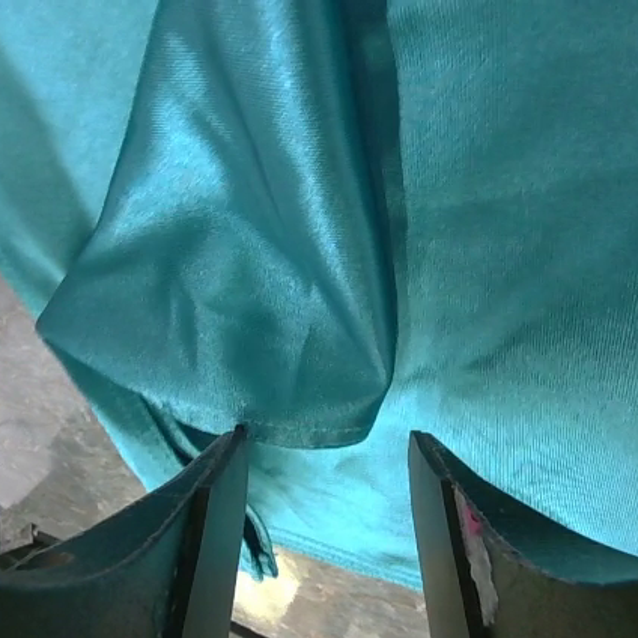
Operator: Estimate how far the cloth at (510, 229) sits to the left or right of the gripper tips.
Robot: right 37 millimeters
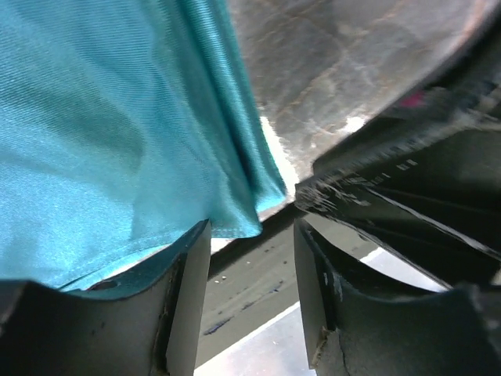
Operator: Estimate how far the cloth at (133, 141) sits to the left or right of the gripper tips.
Robot: left 48 millimeters
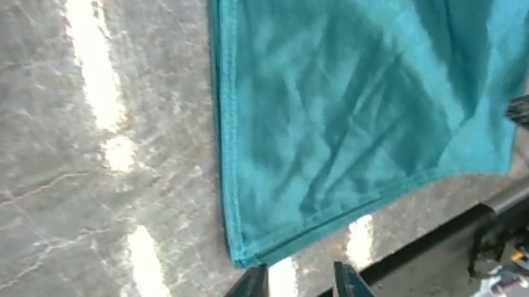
Operator: Estimate how far the soft teal-green cloth napkin at (376, 4) sits to the left or right of the gripper tips.
Robot: right 40 millimeters
